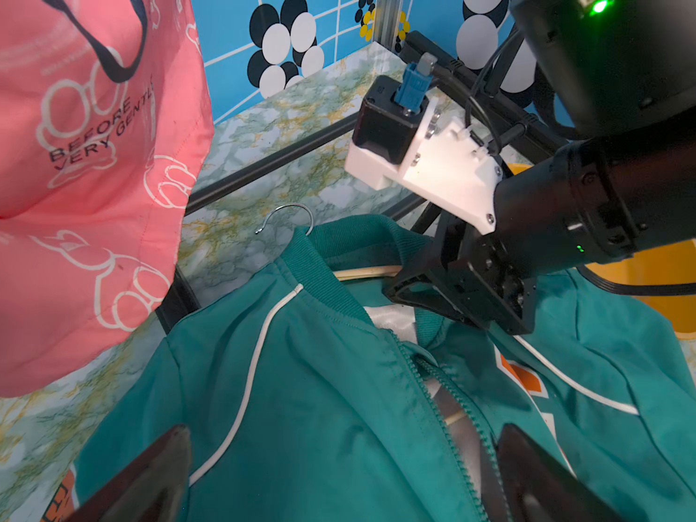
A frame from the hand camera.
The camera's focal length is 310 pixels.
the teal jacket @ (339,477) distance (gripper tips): 3 inches
